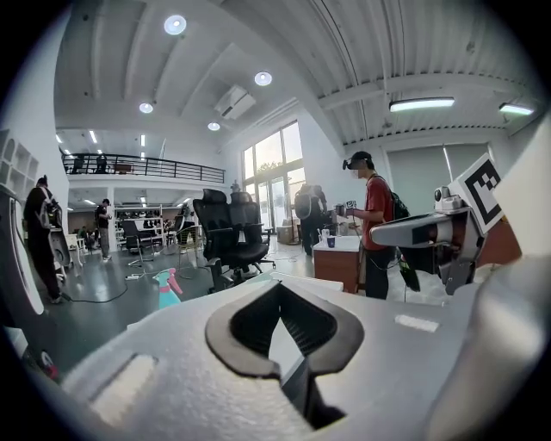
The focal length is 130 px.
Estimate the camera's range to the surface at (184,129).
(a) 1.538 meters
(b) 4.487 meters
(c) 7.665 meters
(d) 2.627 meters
b
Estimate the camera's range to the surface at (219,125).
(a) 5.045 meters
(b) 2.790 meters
a
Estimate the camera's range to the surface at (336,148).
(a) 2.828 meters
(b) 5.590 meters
a
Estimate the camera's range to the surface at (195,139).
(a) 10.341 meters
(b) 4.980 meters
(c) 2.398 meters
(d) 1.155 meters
b
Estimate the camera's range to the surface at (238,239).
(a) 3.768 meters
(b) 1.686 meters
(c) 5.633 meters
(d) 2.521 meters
b
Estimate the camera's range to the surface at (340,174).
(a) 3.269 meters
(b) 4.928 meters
a
